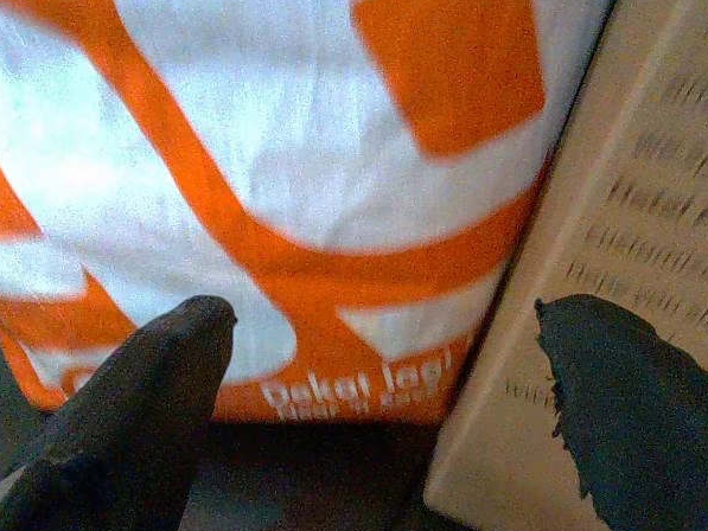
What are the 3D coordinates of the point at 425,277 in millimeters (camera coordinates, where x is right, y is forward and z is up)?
(31, 208, -5)

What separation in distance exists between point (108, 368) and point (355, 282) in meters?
0.142

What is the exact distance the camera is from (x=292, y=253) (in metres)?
0.193

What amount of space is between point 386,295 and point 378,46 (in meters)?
0.104

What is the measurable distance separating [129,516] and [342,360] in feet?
0.581

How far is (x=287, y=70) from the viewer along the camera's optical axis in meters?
0.149

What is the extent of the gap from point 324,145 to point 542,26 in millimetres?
79

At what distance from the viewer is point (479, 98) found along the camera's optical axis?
6.45 inches

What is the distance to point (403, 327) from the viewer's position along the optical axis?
0.226 m

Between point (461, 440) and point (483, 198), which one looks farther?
point (461, 440)

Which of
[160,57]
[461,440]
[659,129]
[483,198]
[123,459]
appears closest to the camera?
[123,459]

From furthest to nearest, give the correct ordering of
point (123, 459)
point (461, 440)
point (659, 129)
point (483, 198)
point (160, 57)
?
point (461, 440) → point (483, 198) → point (160, 57) → point (659, 129) → point (123, 459)

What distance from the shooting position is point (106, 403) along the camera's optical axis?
6.2cm

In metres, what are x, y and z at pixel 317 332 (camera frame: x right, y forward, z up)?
(-0.017, 0.224, -0.031)

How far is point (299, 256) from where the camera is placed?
0.194 m

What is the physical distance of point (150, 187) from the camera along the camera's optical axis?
17.6 cm

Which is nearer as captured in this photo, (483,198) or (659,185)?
(659,185)

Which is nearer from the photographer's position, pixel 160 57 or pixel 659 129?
pixel 659 129

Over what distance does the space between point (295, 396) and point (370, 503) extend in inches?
3.12

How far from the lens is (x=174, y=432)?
0.072 m

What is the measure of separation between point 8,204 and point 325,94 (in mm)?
136

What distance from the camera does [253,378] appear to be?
0.797ft

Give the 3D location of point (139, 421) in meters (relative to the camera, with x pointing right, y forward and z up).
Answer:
(-0.028, 0.062, -0.021)
